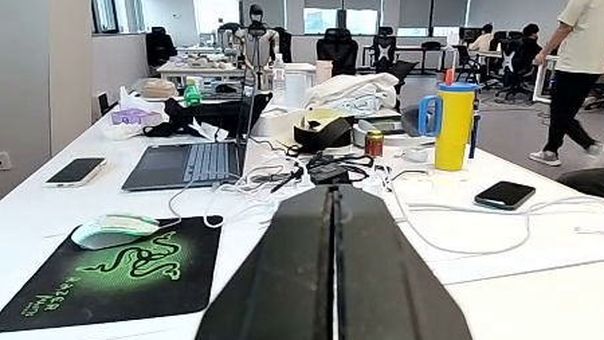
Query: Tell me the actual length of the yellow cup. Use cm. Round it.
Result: 20
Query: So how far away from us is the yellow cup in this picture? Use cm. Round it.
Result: 94
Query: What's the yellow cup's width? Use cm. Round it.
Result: 12
